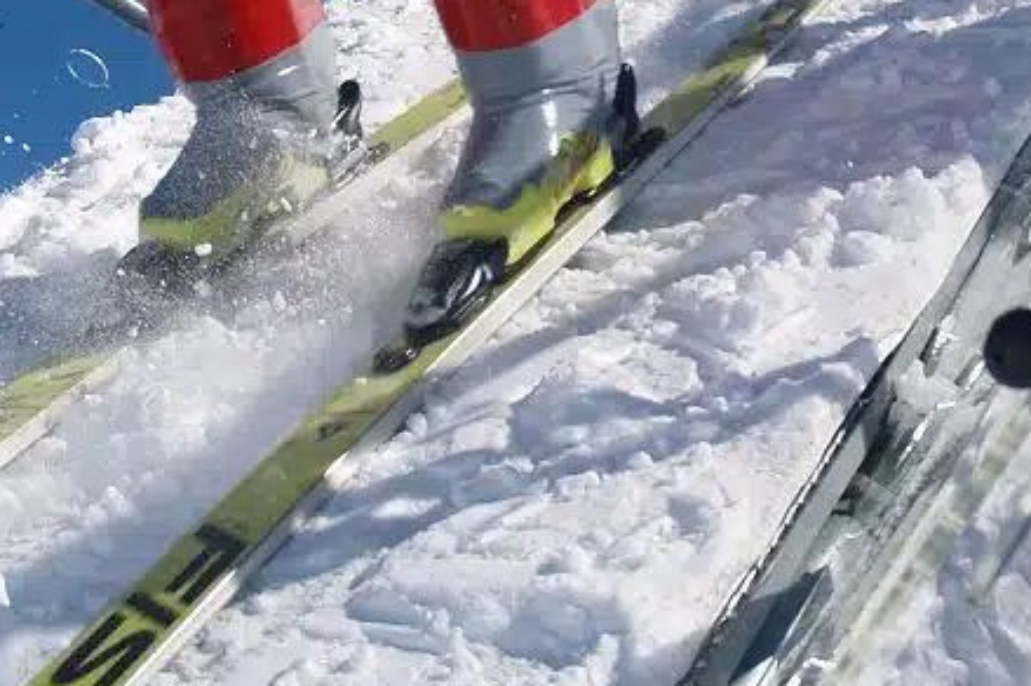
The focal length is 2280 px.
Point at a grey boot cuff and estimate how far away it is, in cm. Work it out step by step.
Pixel: (546, 59)
Edge pixels: (463, 88), (618, 34)
Size in pixels = sqrt((618 - 463)^2 + (88 - 34)^2) = 164 px
Physical size ≈ 15.9 cm
Distance = focal length * physical size / size in pixels = 2280 * 15.9 / 164 = 221.0 cm
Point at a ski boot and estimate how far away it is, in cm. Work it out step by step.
Pixel: (527, 160)
Edge pixels: (414, 348), (616, 3)
Size in pixels = sqrt((616 - 414)^2 + (348 - 3)^2) = 400 px
Physical size ≈ 38.6 cm
Distance = focal length * physical size / size in pixels = 2280 * 38.6 / 400 = 220.0 cm
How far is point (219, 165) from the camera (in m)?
2.228
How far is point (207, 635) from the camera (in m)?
1.683
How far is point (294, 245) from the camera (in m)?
2.238
